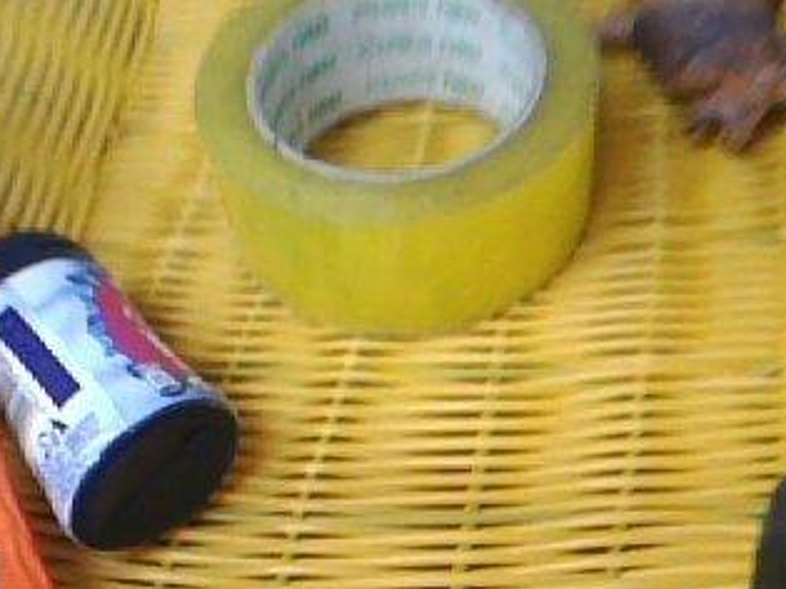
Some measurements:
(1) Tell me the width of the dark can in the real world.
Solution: around 1.6 inches
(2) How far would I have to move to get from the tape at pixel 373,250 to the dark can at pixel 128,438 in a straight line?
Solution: around 3.1 inches
